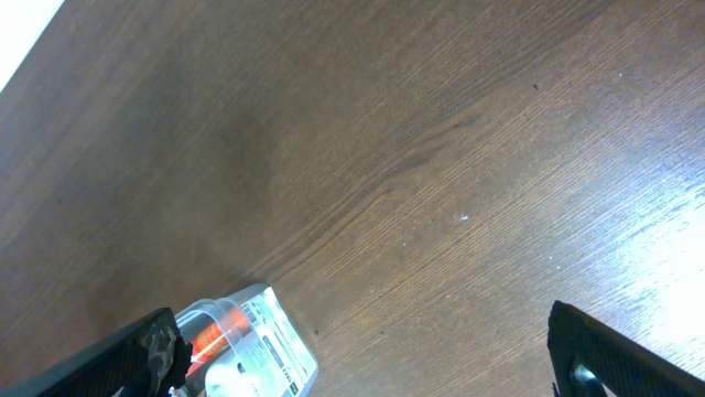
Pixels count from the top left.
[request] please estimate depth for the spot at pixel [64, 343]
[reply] 45.6 centimeters, roughly.
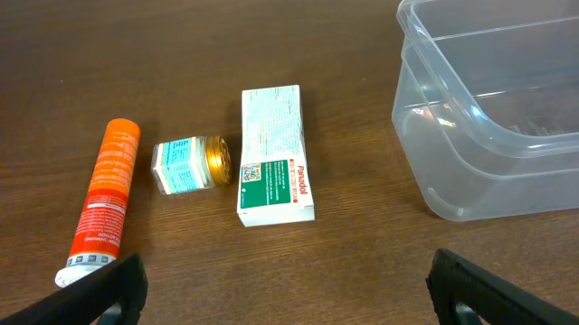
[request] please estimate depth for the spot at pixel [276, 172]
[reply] 20.7 centimeters, roughly.
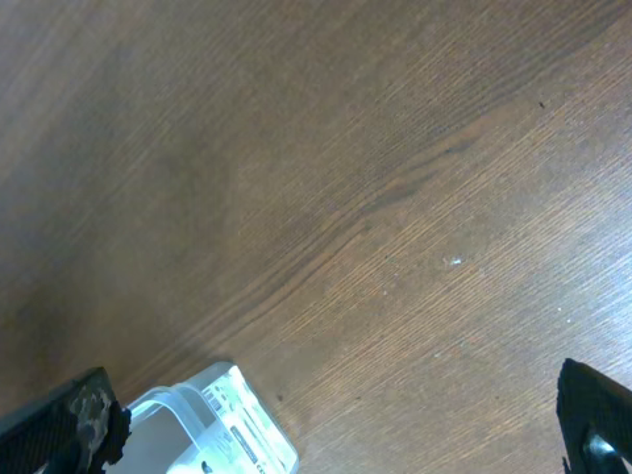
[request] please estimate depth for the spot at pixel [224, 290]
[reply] 36.9 centimeters, roughly.
